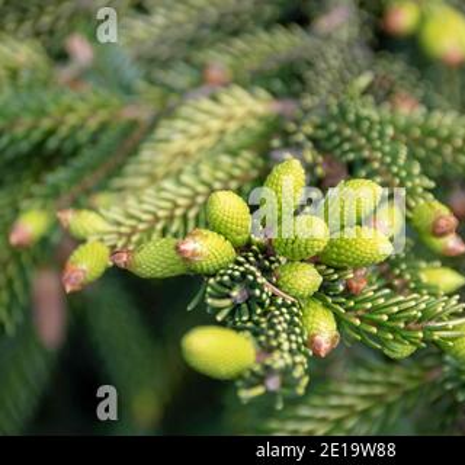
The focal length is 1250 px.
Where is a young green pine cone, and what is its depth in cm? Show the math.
Location: (218, 352)
Endpoints: (182, 345), (255, 359)
Span in pixels = sqrt((255 - 182)**2 + (359 - 345)**2) = 74 px
True span ~ 1.9 cm
Distance = focal length * true span / span in pixels = 1250 * 1.9 / 74 = 32.1 cm
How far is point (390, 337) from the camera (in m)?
0.308
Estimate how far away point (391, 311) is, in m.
0.310
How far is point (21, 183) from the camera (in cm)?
40.0
